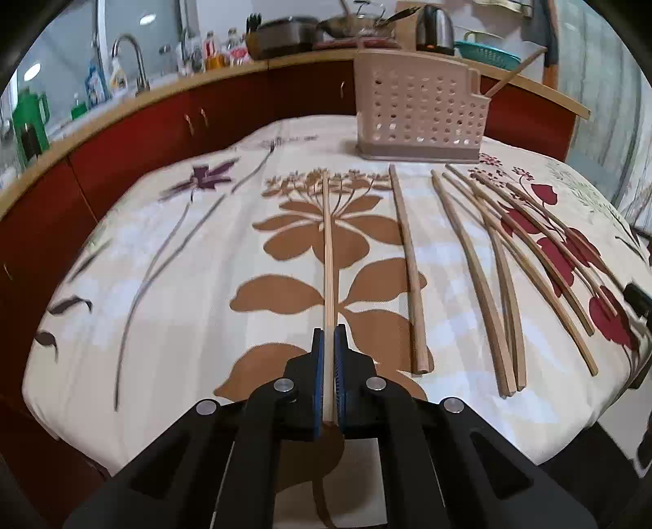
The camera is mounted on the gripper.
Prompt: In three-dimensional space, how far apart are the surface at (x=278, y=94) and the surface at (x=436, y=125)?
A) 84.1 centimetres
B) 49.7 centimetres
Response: A)

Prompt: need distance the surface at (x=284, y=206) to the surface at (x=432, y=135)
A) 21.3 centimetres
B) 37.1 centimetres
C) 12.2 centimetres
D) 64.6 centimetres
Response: A)

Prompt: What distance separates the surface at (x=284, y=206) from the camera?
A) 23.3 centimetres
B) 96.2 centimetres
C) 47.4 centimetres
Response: A)

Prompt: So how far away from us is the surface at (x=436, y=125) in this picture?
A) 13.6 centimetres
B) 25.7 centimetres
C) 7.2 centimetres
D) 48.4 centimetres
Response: B)

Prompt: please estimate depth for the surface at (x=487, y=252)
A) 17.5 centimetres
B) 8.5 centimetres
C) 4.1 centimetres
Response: A)

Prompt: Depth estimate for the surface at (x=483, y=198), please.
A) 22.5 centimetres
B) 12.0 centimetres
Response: A)

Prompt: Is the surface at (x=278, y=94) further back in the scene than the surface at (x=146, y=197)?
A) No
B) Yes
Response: B)

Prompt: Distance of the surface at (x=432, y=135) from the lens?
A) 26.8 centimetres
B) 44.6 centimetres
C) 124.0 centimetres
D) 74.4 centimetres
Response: A)

